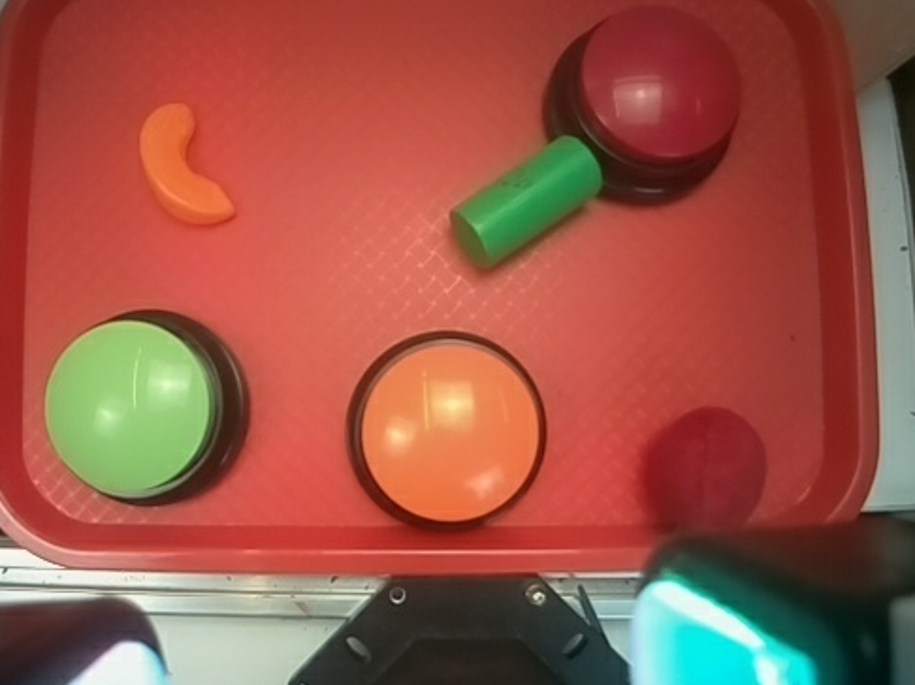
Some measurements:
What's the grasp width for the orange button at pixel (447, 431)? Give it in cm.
about 8.1cm

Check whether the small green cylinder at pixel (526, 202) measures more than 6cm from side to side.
no

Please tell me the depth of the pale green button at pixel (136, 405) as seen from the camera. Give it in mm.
about 248mm

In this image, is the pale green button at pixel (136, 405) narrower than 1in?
no

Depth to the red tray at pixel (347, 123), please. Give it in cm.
about 29.6cm

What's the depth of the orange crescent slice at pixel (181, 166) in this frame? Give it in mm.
about 287mm

